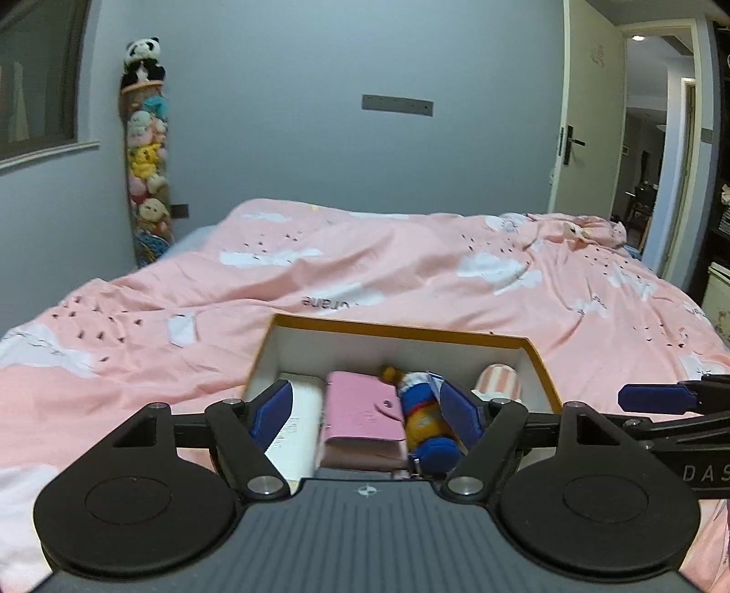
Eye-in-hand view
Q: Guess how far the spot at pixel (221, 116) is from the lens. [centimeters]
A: 166.1 cm
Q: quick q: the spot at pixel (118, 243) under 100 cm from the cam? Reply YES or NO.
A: NO
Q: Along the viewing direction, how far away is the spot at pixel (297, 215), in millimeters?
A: 1077 mm
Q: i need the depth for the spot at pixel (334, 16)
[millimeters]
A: 1480 mm
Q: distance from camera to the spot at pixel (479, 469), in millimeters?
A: 65 mm
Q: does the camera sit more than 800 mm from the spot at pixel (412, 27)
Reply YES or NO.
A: YES
